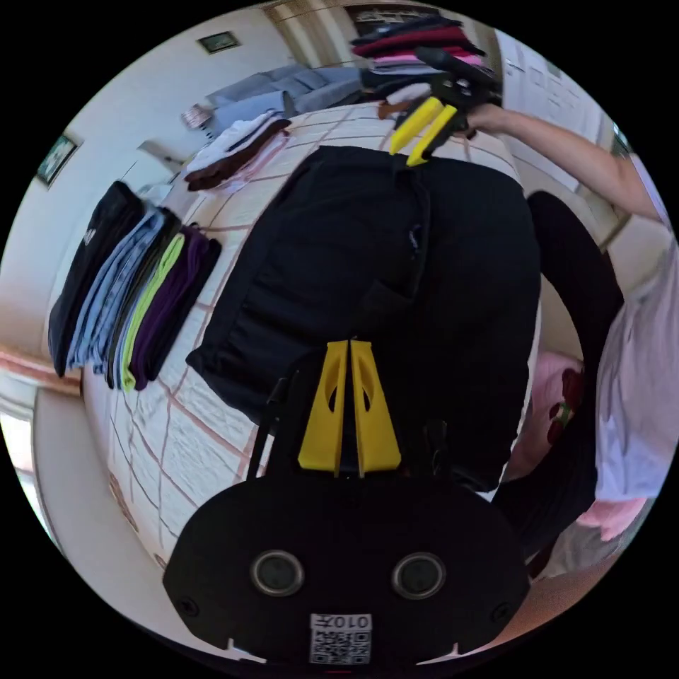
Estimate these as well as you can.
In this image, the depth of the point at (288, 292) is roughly 29.5 cm.
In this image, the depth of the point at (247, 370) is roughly 28.8 cm.
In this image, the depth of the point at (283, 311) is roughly 28.9 cm.
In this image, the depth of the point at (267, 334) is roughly 28.7 cm.
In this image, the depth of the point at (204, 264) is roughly 38.7 cm.
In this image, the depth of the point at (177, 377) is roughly 34.5 cm.
